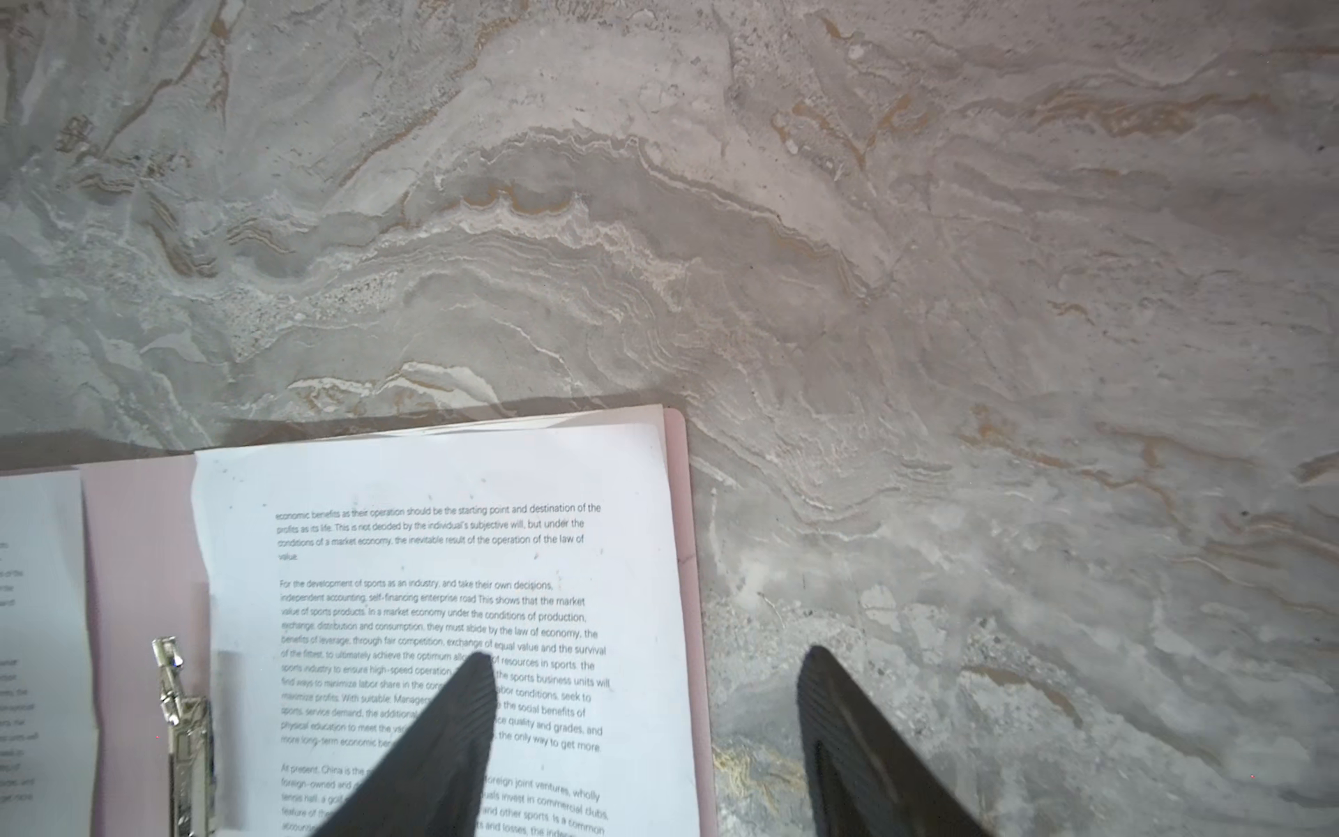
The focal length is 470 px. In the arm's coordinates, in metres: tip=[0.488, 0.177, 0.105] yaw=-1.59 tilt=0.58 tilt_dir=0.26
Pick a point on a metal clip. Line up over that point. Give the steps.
Metal clip: at (183, 710)
Where the gripper would land: (672, 572)
Offset right in the image ~ -0.214 m
Offset up in the image ~ -0.063 m
Image right, in the arm's axes = (cos(yaw), sin(yaw)) = (cos(-1.59), sin(-1.59)) = (-0.019, -1.000)
Image up, in the arm's axes = (-sin(yaw), cos(yaw)) = (1.000, -0.019)
Move = offset right * image right + offset up * image up = -0.214 * (-0.019, -1.000) + (-0.063) * (1.000, -0.019) = (-0.059, 0.215) m
Target = tip + move = (0.488, 0.177) + (-0.059, 0.215) = (0.429, 0.392) m
Length of the move = sqrt((-0.059)**2 + 0.215**2) = 0.223 m
Lined up to begin with (within 0.02 m)? 0.223 >= 0.02, so no
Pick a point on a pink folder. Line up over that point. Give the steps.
Pink folder: at (146, 568)
Where the gripper would land: (672, 572)
Offset right in the image ~ -0.242 m
Offset up in the image ~ -0.008 m
Image right, in the arm's axes = (cos(yaw), sin(yaw)) = (cos(-1.59), sin(-1.59)) = (-0.019, -1.000)
Image up, in the arm's axes = (-sin(yaw), cos(yaw)) = (1.000, -0.019)
Move = offset right * image right + offset up * image up = -0.242 * (-0.019, -1.000) + (-0.008) * (1.000, -0.019) = (-0.003, 0.242) m
Target = tip + move = (0.488, 0.177) + (-0.003, 0.242) = (0.485, 0.419) m
Length of the move = sqrt((-0.003)**2 + 0.242**2) = 0.242 m
Lined up to begin with (within 0.02 m)? 0.242 >= 0.02, so no
